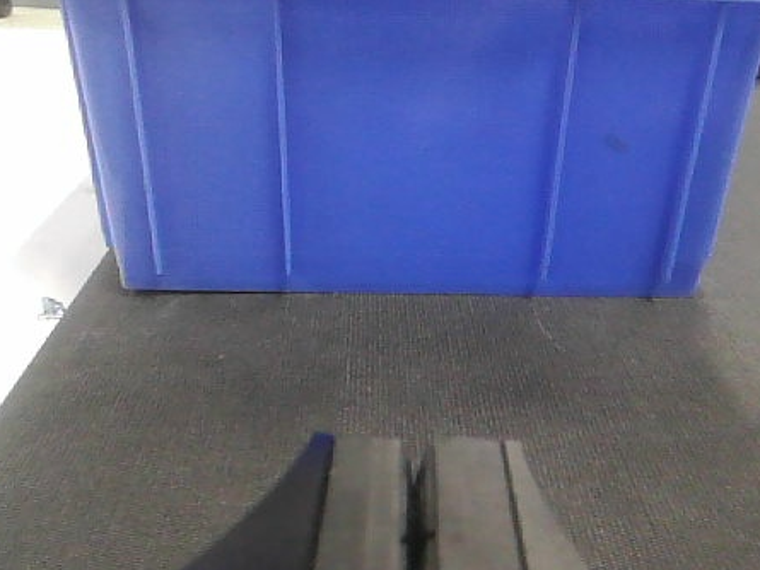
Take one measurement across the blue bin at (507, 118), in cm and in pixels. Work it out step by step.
Physical span ≈ 31.3 cm
Edge pixels: (86, 118), (742, 118)
Apparent span = 742 − 86 = 656 px
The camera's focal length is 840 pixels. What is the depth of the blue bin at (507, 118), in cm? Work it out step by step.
Depth = focal length × physical span / apparent span = 840 × 31.3 / 656 = 40.1 cm
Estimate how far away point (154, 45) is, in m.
0.37
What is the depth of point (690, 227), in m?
0.44
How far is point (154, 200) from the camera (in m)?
0.41
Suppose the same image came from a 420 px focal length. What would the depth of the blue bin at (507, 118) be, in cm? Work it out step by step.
Depth = focal length × physical span / apparent span = 420 × 31.3 / 656 = 20.0 cm
